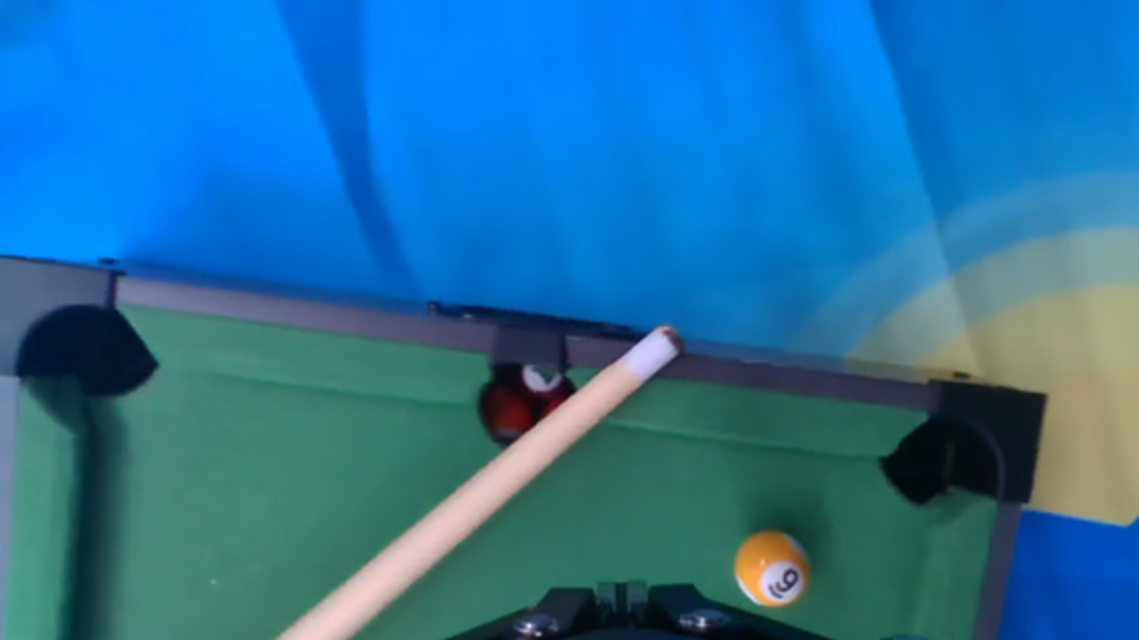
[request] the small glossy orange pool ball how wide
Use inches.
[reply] 1.0
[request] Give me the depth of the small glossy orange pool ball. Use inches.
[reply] 12.0
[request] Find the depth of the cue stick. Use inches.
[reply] 11.5
